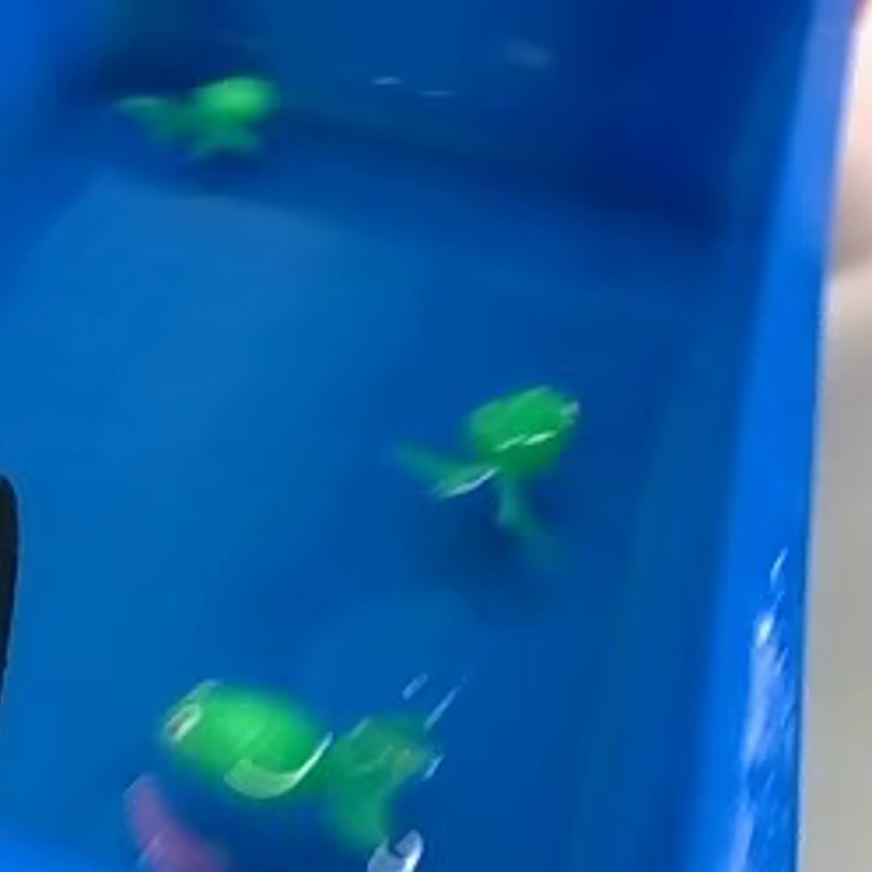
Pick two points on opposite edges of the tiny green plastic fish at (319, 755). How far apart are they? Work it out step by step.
True span ≈ 3.5 cm
Opposite edges: (187, 696), (398, 790)
Span in the image = √((398 - 187)² + (790 - 696)²) = 231 px
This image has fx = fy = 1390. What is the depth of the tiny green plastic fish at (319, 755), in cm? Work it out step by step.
Distance from the camera = focal length × true span / span in the image = 1390 × 3.5 / 231 = 21.1 cm
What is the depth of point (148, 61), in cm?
35.9
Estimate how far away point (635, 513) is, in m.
0.26
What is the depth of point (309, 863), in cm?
19.5
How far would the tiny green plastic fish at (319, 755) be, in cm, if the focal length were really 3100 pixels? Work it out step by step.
Distance from the camera = focal length × true span / span in the image = 3100 × 3.5 / 231 = 47.0 cm
